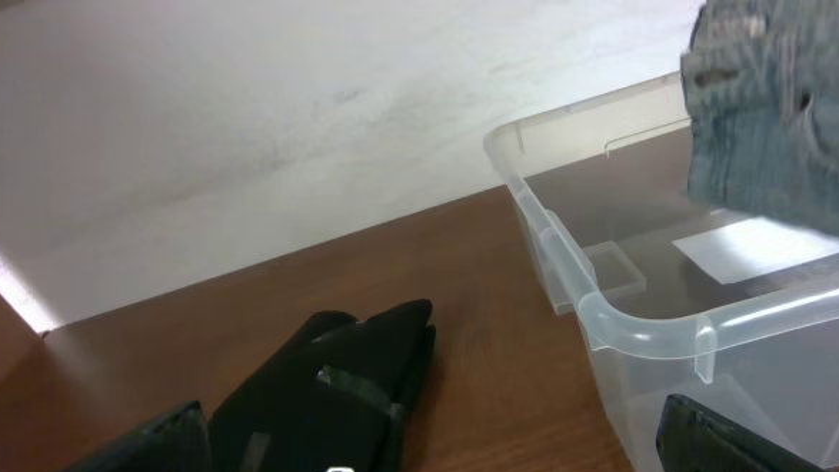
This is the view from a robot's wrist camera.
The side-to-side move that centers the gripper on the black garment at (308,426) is 0.075 meters left.
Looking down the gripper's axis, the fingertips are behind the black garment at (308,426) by 0.128 meters.
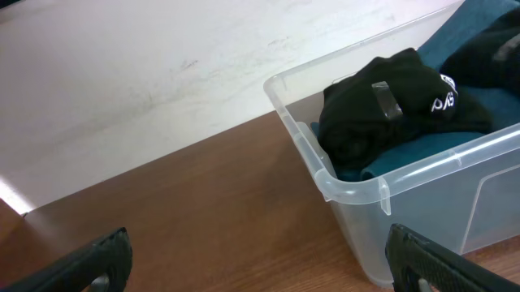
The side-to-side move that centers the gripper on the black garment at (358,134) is 0.085 meters right.
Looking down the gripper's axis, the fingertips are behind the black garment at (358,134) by 0.139 meters.
